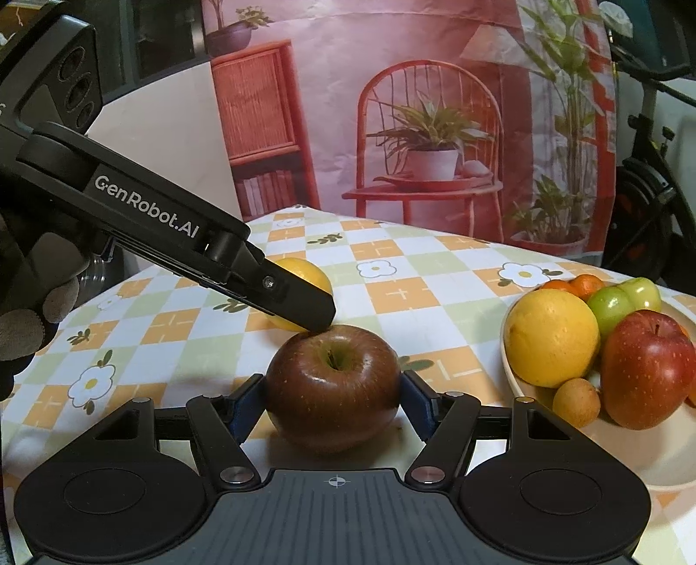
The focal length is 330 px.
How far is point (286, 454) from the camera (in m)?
0.160
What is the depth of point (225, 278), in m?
0.094
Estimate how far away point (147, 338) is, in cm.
27.8
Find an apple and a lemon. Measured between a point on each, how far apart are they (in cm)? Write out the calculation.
Apple: pixel (332, 383), depth ≈ 11.6 cm
Lemon: pixel (552, 330), depth ≈ 13.9 cm
Offset across the image ≈ 11.4 cm
Depth offset = 13.9 − 11.6 = 2.3 cm
Total distance = √(offset across the image² + depth offset²) = √(11.4² + 2.3²) = 11.6 cm
